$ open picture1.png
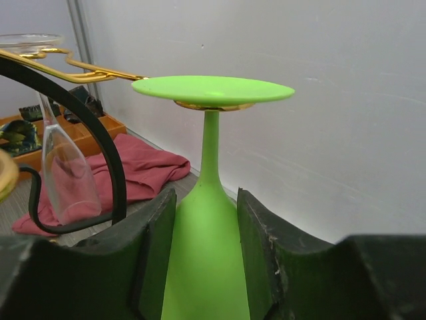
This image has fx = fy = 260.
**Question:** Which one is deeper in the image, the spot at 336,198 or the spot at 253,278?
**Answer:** spot at 336,198

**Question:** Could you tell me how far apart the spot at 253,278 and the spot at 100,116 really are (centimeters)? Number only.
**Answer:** 64.9

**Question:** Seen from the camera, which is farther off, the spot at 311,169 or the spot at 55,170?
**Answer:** spot at 311,169

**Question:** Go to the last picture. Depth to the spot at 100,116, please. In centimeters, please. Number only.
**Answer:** 65.2

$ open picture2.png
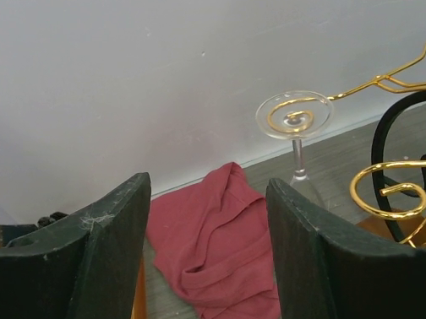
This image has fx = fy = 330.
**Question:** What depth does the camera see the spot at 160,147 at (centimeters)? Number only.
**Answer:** 59.9

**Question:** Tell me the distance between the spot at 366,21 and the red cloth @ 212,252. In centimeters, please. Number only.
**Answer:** 44.4

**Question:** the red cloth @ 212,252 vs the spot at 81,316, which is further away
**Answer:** red cloth @ 212,252

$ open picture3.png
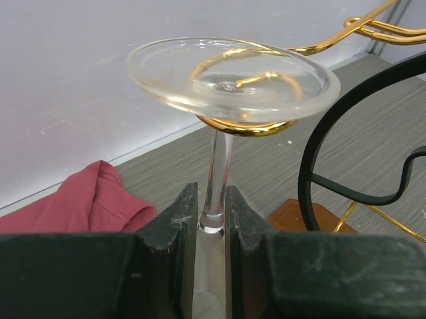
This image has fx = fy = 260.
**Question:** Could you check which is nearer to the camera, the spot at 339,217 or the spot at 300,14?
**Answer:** spot at 339,217

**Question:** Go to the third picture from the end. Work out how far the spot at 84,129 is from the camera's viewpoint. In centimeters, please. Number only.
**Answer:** 62.5

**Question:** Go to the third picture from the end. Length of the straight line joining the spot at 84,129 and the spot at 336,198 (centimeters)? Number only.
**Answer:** 56.0

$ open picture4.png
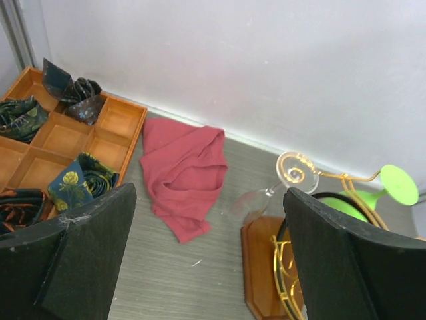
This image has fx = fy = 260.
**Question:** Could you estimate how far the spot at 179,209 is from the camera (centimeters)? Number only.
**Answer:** 53.5

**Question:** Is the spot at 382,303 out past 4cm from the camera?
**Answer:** Yep.

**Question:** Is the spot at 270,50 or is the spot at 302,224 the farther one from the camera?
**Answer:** spot at 270,50

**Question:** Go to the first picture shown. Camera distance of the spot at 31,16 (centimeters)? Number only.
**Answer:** 64.5

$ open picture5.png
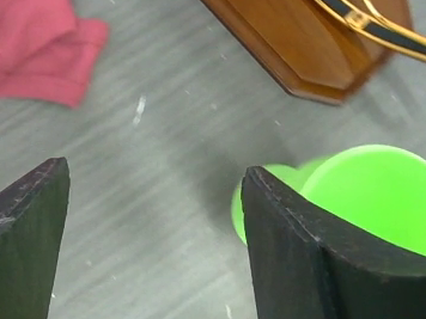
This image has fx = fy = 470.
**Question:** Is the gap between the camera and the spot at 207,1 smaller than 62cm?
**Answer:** Yep.

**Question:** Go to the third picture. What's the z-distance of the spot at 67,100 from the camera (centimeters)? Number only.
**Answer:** 31.0

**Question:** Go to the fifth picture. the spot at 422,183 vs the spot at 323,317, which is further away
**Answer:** spot at 422,183

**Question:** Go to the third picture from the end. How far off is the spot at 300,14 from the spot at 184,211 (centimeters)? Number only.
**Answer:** 46.6

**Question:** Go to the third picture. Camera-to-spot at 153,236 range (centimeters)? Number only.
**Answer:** 7.5

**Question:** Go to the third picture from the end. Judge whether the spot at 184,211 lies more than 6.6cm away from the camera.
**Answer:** Yep.

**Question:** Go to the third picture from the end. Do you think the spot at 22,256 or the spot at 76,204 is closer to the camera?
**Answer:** spot at 22,256

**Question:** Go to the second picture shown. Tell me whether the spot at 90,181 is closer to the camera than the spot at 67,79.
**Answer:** Nope.

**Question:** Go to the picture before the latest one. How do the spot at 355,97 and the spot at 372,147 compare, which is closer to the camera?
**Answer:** spot at 355,97

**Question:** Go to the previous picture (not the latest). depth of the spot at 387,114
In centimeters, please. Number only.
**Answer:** 59.2

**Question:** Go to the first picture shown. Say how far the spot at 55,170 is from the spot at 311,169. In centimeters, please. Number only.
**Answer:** 31.6

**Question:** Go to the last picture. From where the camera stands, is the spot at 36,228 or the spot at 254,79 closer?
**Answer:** spot at 36,228

